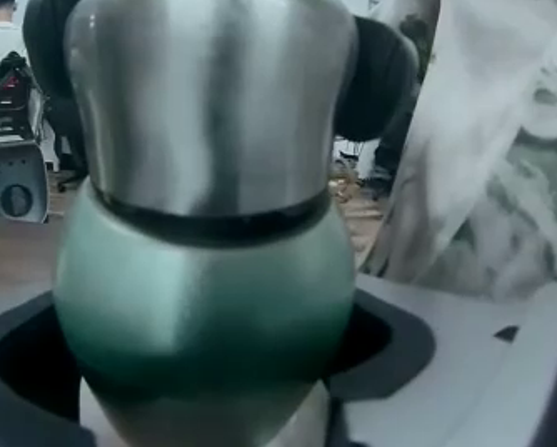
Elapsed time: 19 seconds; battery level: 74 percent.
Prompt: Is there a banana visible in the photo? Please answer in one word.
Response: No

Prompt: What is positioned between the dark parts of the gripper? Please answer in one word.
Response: Cup

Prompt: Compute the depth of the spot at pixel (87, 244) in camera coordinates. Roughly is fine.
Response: 0.06 metres.

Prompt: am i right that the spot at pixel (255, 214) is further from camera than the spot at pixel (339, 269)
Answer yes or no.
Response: No.

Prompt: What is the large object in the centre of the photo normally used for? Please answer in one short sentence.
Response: It is normally used for carrying and drinking beverages.

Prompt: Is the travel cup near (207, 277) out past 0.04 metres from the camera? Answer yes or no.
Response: Yes.

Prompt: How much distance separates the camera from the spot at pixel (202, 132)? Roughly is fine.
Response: 0.06 metres.

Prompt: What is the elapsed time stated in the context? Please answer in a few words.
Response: 19 seconds

